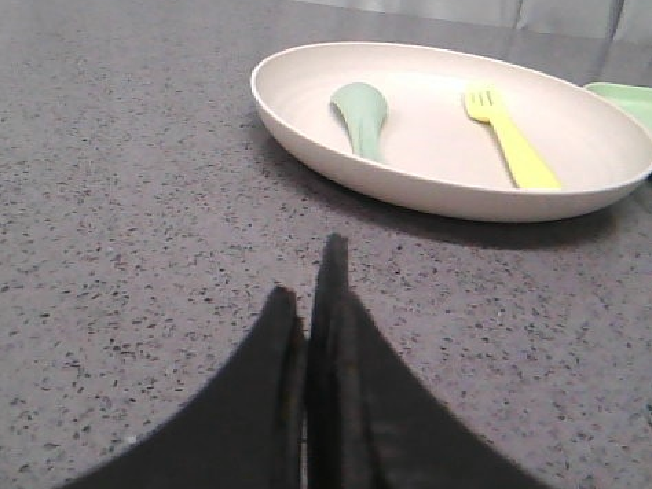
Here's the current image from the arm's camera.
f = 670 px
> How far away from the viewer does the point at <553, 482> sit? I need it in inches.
7.8 in.
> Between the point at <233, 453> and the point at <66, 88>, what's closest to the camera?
The point at <233, 453>.
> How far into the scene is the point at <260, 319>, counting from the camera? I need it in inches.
4.3 in.
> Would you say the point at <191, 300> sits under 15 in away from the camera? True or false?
True.
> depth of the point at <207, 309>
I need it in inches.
9.6 in.
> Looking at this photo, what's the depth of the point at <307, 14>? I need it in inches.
26.3 in.
